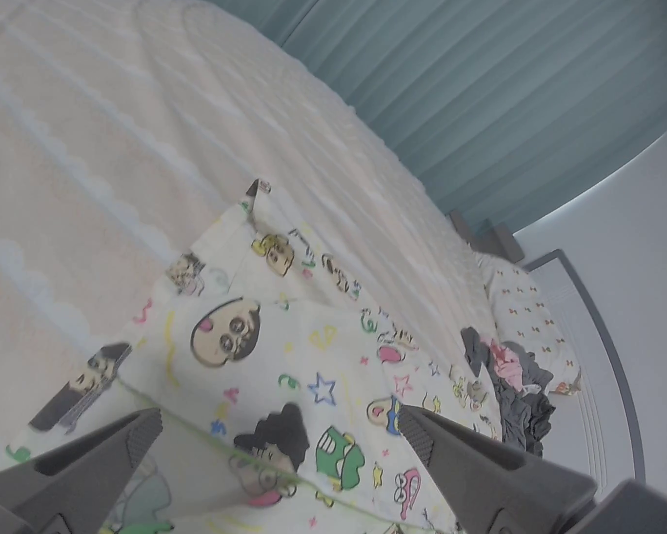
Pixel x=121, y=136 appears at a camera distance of 6.2 inches.
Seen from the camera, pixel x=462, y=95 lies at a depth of 42.7 inches.
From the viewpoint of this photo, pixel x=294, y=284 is 8.7 inches away.
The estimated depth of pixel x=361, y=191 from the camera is 18.5 inches.
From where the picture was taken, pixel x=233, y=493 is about 4.0 inches away.
